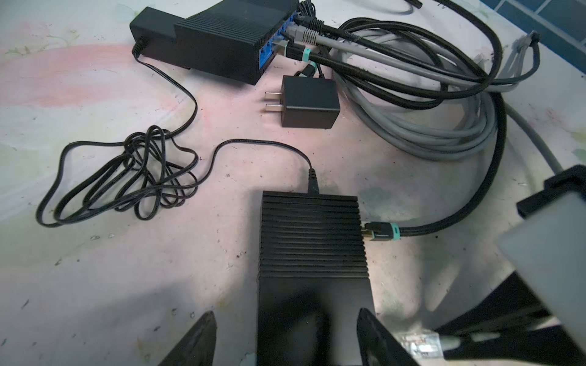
Input: With the ribbed black box @ (314, 282) as the destination, does the plug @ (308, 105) travel closer to the camera or farther from the camera? Format: JSON
Output: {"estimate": "closer"}
Input: Which side of the gripper jaws is the ribbed black box @ (314, 282) on in the image, right or left? Format: JSON
Output: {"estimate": "right"}
Input: Tell me if the gripper is on the right or left side of the plug as shown in the photo. Format: JSON
Output: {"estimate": "left"}
Input: To get the ribbed black box @ (314, 282) onto the plug, is the required image direction down or up? Format: JSON
Output: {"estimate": "up"}
